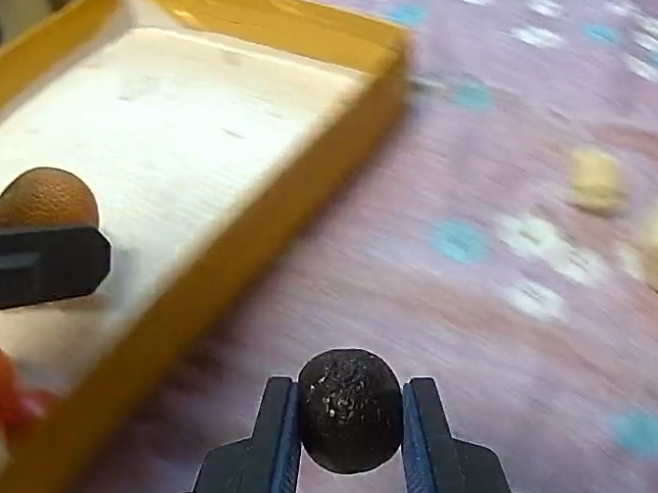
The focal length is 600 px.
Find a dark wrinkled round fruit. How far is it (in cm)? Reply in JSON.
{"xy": [350, 411], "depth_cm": 11.1}
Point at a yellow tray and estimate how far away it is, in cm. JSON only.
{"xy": [250, 271], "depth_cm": 22.9}
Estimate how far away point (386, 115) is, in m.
0.276
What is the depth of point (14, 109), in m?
0.339
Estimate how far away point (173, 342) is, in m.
0.204
